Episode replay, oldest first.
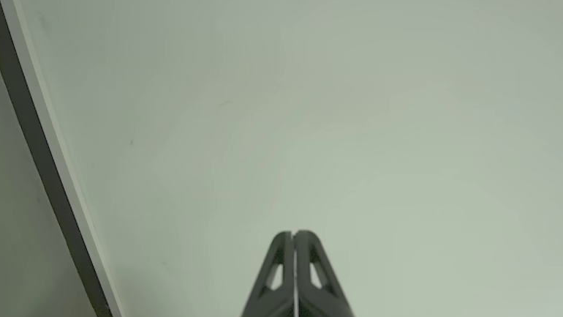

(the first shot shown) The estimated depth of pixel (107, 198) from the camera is 72 cm.
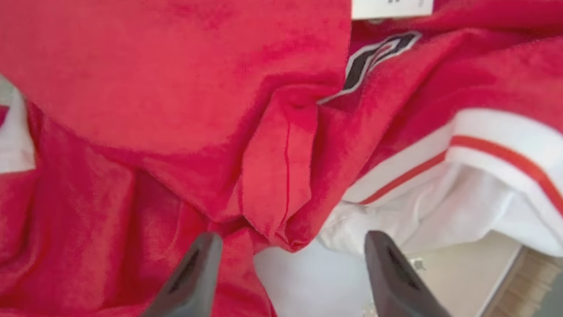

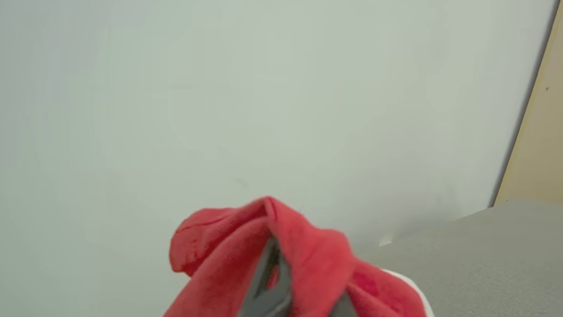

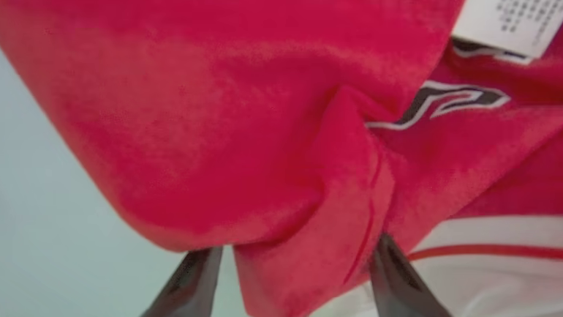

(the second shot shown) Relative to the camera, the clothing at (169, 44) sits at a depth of 15 cm.
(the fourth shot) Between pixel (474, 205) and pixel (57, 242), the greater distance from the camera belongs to pixel (57, 242).
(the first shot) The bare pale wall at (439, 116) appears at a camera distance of 62 cm.
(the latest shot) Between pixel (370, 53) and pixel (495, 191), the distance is 5 cm.
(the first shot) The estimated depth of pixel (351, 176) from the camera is 67 cm.
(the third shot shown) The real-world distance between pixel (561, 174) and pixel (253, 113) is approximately 132 cm.
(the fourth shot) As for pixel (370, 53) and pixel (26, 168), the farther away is pixel (26, 168).
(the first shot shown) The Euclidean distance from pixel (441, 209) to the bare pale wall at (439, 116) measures 19 cm.
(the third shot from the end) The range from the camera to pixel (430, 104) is 13 cm.
